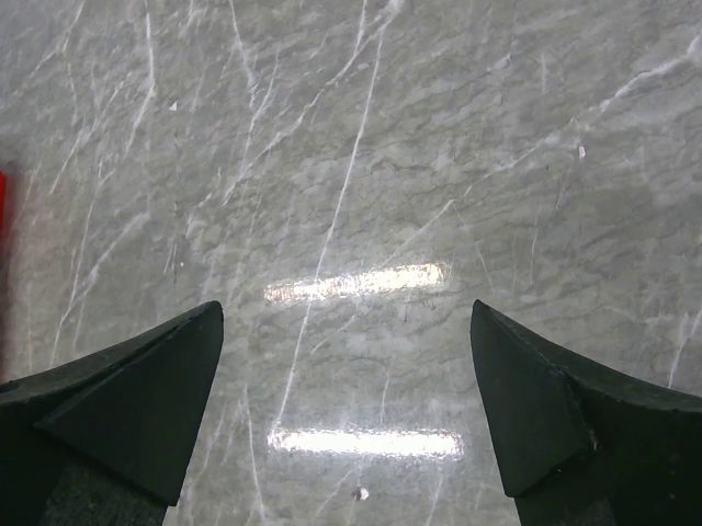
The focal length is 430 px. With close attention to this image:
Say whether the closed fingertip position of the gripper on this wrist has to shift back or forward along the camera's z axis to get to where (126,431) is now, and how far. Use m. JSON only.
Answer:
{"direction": "back", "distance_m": 0.059}

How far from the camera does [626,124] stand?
10.06 inches

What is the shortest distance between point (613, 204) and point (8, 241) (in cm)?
62.4

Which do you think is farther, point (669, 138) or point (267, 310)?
point (267, 310)

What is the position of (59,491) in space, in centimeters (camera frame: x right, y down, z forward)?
(-5.0, 3.9, 7.1)

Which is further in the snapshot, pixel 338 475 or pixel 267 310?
pixel 267 310

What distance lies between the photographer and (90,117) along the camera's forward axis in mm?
474

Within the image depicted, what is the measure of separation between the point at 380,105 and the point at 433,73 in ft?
0.147

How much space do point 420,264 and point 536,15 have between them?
0.604 feet

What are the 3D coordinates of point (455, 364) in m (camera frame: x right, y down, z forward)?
(0.062, 0.067, 0.278)

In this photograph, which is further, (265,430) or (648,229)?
(265,430)

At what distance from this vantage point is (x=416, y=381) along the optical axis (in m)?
0.287

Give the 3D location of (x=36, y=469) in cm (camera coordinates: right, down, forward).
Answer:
(-5.0, 3.2, 6.6)

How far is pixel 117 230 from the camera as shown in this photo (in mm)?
430

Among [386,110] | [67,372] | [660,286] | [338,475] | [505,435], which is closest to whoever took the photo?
[67,372]

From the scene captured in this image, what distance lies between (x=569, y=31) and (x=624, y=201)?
11.8 centimetres

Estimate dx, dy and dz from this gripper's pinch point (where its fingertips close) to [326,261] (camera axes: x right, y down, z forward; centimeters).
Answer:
(-2.0, -1.8, 17.8)

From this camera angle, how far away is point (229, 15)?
40.5cm

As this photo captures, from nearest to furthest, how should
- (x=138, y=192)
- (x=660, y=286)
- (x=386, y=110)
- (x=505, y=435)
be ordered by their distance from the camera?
(x=505, y=435) → (x=660, y=286) → (x=386, y=110) → (x=138, y=192)

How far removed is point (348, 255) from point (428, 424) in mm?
129

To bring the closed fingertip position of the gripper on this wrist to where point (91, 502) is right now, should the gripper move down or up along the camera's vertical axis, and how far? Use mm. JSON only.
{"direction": "down", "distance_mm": 27}

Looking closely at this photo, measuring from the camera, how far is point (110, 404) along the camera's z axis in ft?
0.277

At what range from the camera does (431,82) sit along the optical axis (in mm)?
311

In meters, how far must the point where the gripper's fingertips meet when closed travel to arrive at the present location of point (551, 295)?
0.164

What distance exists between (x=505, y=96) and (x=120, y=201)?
0.374 meters

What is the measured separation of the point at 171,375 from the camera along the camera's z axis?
111 millimetres

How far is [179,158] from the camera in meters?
0.407
